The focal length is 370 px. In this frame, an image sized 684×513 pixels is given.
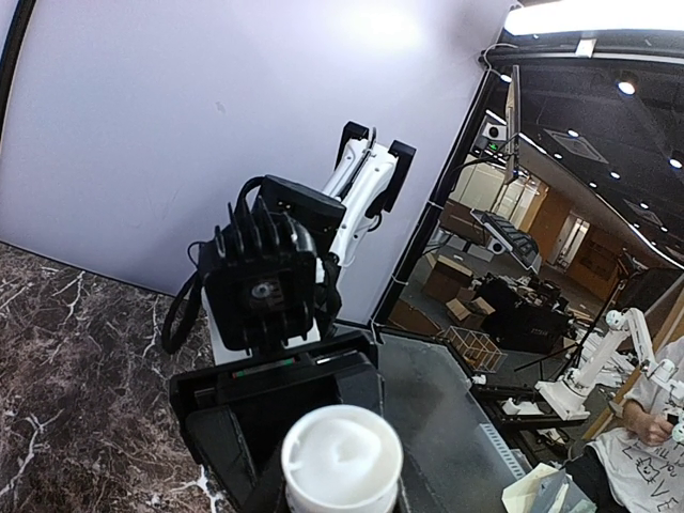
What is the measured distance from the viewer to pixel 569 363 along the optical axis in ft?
8.935

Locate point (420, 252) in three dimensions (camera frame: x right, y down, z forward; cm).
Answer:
(20.9, -1.3, 86.1)

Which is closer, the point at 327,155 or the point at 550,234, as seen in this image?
the point at 327,155

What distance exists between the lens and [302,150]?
0.717 metres

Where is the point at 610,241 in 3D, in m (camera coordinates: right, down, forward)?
(4.122, -0.254, 4.368)

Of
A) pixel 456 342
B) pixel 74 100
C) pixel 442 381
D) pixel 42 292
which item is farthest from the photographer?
pixel 456 342

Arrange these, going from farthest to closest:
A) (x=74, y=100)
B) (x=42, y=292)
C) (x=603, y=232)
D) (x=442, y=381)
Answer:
(x=603, y=232) > (x=442, y=381) > (x=74, y=100) > (x=42, y=292)

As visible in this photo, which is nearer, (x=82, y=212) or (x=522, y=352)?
(x=82, y=212)

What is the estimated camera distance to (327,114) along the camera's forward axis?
2.281 ft

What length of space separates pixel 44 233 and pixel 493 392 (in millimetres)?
1138

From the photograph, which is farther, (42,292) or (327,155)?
(327,155)

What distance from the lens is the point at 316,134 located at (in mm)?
709

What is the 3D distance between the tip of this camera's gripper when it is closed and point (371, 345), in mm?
90

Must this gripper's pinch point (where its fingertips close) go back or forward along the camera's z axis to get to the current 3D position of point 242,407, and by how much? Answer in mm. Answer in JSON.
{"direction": "forward", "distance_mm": 55}

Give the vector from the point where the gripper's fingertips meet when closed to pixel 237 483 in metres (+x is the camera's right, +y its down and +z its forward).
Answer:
(-0.038, 0.029, 0.022)

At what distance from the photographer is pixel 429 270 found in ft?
12.441

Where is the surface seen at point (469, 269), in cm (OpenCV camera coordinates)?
(148.8, 12.7, 381.4)

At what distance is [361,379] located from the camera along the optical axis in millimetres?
155

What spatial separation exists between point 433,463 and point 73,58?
1.024 meters

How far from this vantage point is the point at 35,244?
0.661m

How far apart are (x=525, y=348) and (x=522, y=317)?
43.1cm

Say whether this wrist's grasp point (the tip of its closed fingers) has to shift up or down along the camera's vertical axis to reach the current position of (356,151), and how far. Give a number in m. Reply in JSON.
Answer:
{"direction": "up", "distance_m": 0.178}

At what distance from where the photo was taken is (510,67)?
0.640 m

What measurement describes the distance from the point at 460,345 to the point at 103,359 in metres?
2.756

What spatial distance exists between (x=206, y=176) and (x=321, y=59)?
326mm

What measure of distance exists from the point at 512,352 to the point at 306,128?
336.6cm

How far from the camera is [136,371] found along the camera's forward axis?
48.9cm
